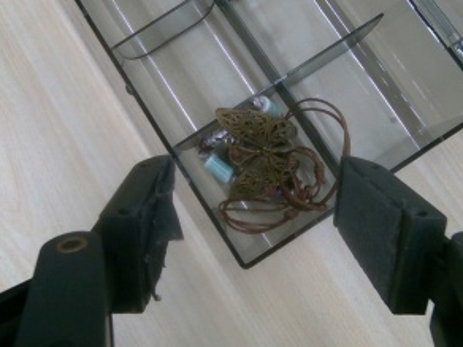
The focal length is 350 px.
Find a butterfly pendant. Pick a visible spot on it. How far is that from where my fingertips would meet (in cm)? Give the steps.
Where the fingertips would meet: at (250, 176), depth: about 11.2 cm
Butterfly pendant: at (259, 148), depth: about 16.6 cm
Forward = object depth - fingertip depth = 16.6 - 11.2 = 5.4 cm
Right of the fingertips: about 0.9 cm
Down from the fingertips: about -1.1 cm
Distance = sqrt(forward^2 + right^2 + down^2) = sqrt(5.4^2 + 0.9^2 + (-1.1)^2) = 5.6 cm
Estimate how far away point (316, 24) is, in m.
0.194
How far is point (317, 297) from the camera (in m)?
0.182
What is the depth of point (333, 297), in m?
0.182
